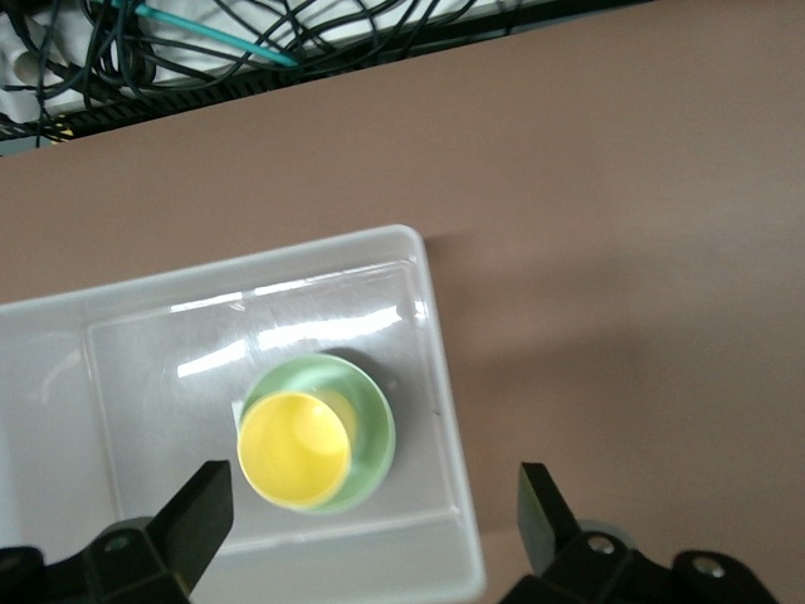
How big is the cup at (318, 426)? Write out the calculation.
Real span ≈ 11.2 cm
Endpoints: (302, 511), (333, 355)
Span in the image = √((333 - 302)² + (511 - 355)²) = 159 px
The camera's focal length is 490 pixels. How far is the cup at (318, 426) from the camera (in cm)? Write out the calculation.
Distance = focal length × real span / span in the image = 490 × 11.2 / 159 = 34.5 cm
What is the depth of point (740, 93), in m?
0.386
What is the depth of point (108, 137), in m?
0.429
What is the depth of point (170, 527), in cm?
11.5
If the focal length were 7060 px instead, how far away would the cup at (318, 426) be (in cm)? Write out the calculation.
Distance = focal length × real span / span in the image = 7060 × 11.2 / 159 = 497.3 cm
